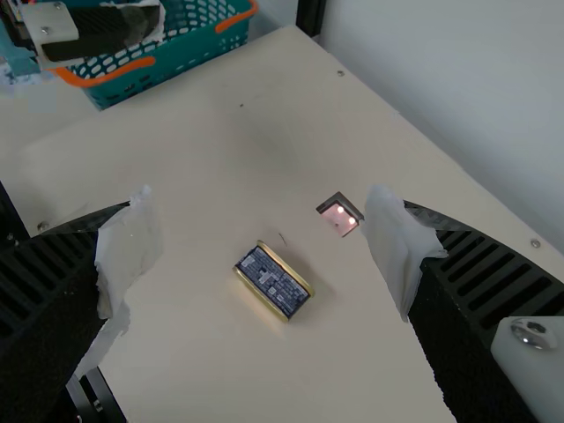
**Question:** Find the real distance, not the image one, between the point at (402, 38) and the point at (316, 139).
**Answer:** approx 23 cm

**Question:** How far is the point at (402, 38) from me, looking through this camera?
**Answer:** Estimated at 59 cm.

**Question:** How far away from the viewer does the point at (166, 377) sit?
**Answer:** I'd say 42 cm.

**Question:** Is it the point at (419, 166) or the point at (251, 370) that's closer to the camera?
**Answer:** The point at (251, 370), it seems.

**Question:** Looking at this photo, is the point at (183, 387) farther from the camera than the point at (316, 139)? True or false?
**Answer:** false

**Question:** What is the distance between the camera and the point at (461, 201)?
**Answer:** 55 cm or so.

